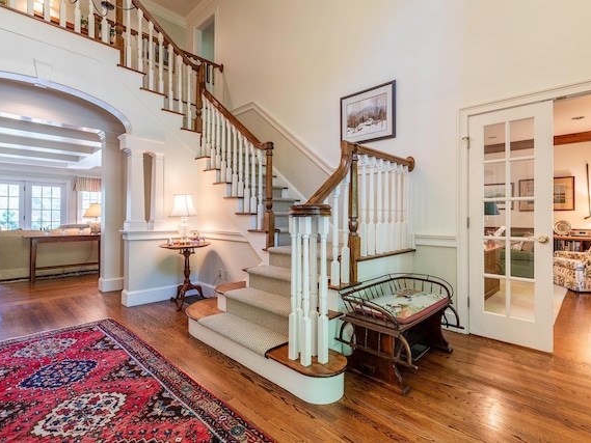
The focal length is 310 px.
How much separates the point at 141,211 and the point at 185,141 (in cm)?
110

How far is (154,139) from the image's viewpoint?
391 centimetres

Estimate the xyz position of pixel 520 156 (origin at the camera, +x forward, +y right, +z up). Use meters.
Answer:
(2.49, 1.82, 0.53)

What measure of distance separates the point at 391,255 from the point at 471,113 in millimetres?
1406

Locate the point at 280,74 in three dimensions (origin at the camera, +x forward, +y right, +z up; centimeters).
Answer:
(421, -20, 201)

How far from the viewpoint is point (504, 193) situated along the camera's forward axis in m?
2.56

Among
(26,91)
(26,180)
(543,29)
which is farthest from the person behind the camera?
(26,180)

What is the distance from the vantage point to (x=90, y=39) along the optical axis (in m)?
3.49

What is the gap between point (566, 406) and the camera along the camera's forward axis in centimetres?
170

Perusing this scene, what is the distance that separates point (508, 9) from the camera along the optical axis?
96.6 inches

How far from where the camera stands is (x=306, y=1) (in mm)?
3847

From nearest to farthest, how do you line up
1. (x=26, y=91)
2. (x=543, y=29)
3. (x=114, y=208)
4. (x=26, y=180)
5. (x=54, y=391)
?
1. (x=54, y=391)
2. (x=543, y=29)
3. (x=26, y=91)
4. (x=114, y=208)
5. (x=26, y=180)

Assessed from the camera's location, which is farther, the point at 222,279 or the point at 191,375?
the point at 222,279

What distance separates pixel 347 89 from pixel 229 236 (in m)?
2.22

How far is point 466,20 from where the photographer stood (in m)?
2.65

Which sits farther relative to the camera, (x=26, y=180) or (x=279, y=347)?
(x=26, y=180)

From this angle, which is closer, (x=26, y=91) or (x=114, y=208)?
(x=26, y=91)

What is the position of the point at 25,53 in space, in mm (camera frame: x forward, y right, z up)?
(3074, -2672, 1666)

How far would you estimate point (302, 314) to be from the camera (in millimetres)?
1916

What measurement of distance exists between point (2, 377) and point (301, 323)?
2.02 meters

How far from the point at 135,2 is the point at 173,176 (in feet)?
7.05

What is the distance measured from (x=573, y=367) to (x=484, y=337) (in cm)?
60

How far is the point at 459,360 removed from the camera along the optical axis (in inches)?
88.7
